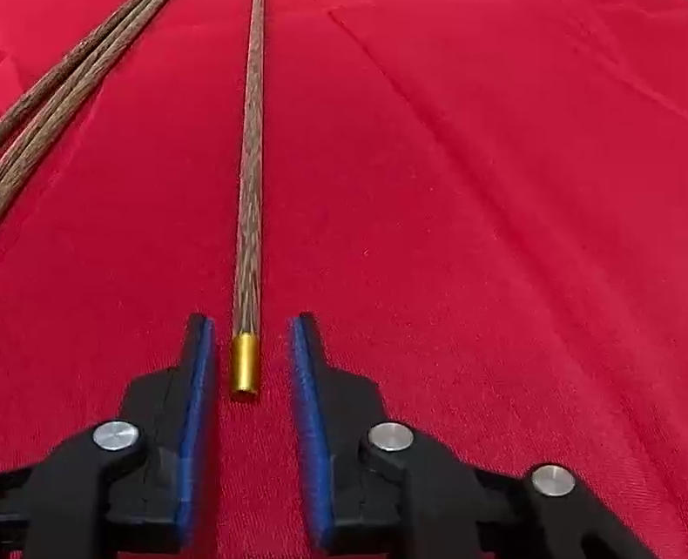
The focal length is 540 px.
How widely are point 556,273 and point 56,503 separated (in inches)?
5.96

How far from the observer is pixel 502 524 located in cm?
7.3

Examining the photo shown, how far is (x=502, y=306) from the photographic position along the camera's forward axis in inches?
6.06

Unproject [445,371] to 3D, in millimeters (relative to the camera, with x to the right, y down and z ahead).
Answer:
(27, 25, 140)

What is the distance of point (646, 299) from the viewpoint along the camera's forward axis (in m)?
0.161

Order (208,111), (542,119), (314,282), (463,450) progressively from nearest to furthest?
(463,450) → (314,282) → (208,111) → (542,119)

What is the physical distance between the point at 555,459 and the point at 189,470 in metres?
0.096

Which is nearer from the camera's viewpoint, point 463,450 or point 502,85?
point 463,450

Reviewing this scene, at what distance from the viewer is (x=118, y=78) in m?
0.204

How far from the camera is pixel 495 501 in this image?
77 millimetres

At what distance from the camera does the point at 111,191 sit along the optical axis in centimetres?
16.3

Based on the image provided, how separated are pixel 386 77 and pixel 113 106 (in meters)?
0.116

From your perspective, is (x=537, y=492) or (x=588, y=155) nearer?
(x=537, y=492)

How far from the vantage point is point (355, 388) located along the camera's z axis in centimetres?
9.7

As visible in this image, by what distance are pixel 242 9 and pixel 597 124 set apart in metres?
0.188

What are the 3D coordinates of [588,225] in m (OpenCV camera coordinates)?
(0.089, -0.016, 0.179)

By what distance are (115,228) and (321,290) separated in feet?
0.218

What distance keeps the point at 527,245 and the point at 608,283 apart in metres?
0.031

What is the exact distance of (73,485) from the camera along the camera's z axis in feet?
0.207

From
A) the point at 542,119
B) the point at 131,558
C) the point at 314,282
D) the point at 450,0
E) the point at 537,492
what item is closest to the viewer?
the point at 537,492

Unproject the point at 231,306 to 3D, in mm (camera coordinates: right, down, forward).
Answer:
(-30, 8, 143)

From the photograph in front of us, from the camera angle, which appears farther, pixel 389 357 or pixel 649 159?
pixel 649 159

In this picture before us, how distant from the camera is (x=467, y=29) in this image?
26.0cm
